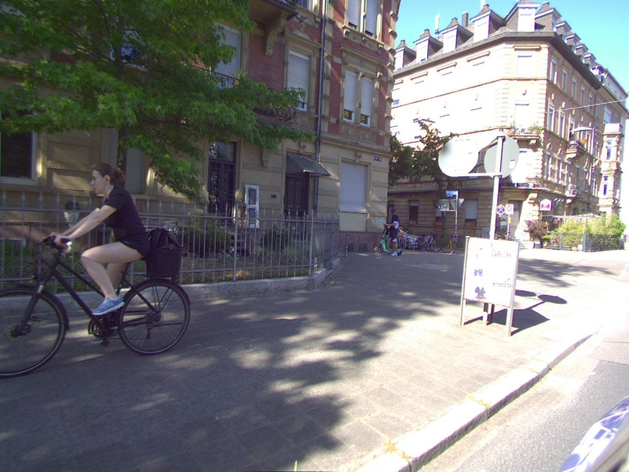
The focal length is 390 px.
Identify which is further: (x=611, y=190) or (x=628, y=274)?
(x=611, y=190)

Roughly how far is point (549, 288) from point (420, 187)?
90.6 feet

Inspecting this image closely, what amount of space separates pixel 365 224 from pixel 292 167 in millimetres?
4469

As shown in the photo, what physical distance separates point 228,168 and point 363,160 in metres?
6.17

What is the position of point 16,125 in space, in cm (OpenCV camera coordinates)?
(-422, -151, 529)

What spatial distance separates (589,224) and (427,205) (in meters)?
11.8

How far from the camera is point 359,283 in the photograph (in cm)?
841

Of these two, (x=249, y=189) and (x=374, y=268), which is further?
(x=249, y=189)

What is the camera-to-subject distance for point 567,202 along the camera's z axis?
34994 mm

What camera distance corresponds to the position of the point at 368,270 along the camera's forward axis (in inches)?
410

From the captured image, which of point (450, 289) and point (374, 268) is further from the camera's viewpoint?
point (374, 268)

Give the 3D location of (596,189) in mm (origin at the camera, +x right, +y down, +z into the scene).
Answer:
(29064, -4608, 42062)

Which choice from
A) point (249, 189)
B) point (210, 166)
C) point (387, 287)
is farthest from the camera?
point (249, 189)

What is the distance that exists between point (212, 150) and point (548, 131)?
90.8 ft

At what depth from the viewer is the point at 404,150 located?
2342cm

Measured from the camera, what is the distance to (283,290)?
6.89 metres

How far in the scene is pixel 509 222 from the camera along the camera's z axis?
101ft

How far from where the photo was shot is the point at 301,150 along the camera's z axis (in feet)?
47.4

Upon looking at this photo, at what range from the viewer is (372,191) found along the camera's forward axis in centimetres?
1686

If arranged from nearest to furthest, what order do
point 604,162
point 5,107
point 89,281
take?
point 89,281 < point 5,107 < point 604,162

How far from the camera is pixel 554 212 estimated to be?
1298 inches

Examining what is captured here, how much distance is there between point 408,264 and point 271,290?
6.89m

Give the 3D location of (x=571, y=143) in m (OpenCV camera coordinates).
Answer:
(22.16, -7.70, 35.01)
